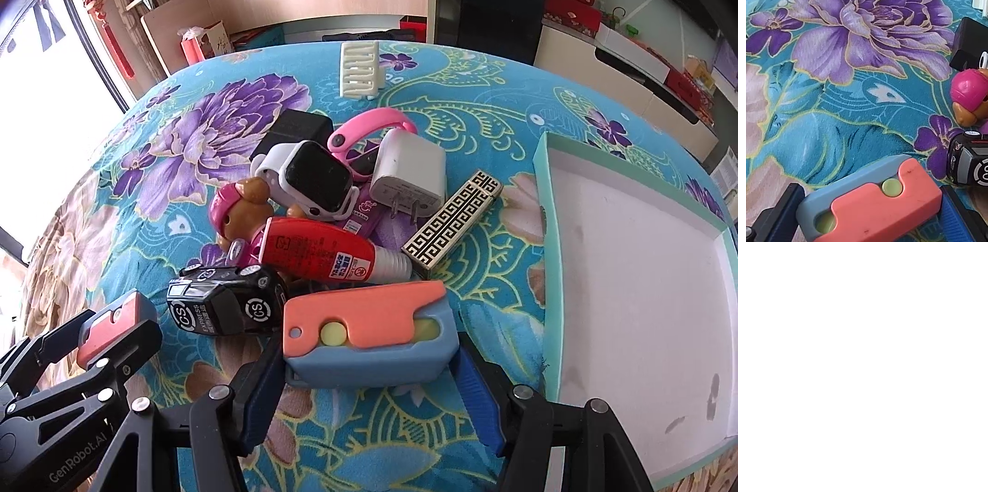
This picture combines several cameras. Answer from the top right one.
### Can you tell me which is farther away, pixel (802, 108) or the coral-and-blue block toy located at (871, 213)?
pixel (802, 108)

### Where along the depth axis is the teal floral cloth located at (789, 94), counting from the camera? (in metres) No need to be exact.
0.18

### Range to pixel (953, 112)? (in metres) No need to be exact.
0.17

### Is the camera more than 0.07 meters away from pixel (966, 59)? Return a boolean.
true

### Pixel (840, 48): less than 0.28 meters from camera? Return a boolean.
true

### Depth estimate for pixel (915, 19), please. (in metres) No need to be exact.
0.24

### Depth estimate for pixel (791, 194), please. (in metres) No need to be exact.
0.10

